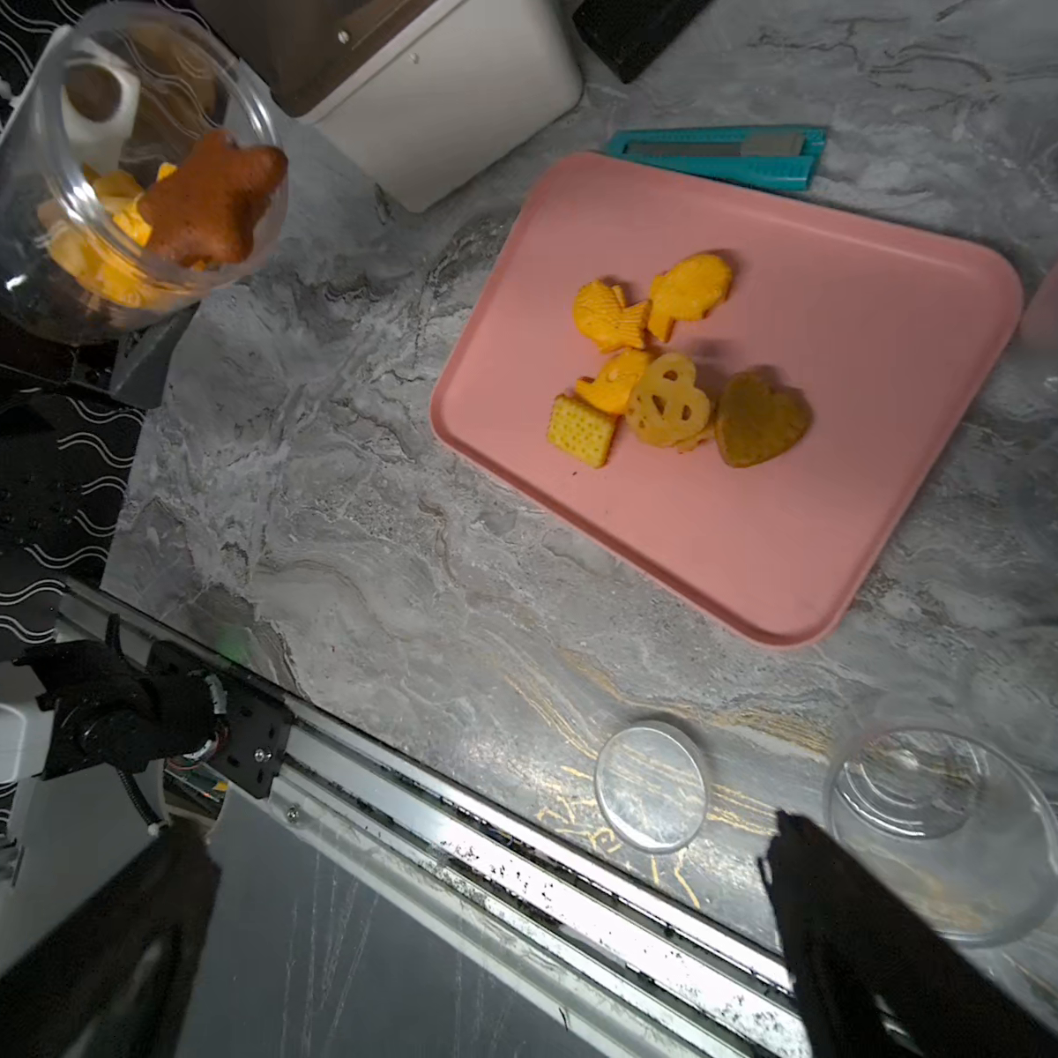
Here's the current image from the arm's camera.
> If a person carried the emptied jar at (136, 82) to the teal cutter, would they be moving it farther from the camera or closer to the camera?
farther
> In relation to the emptied jar, is the teal cutter right or left in the image?
right
> I need the pink tray at (876, 310) at the emptied jar. Do I move it left or right in the picture?
left
> The emptied jar doesn't move, so does the pink tray at (876, 310) have to travel farther from the camera or closer to the camera to get to it?
closer
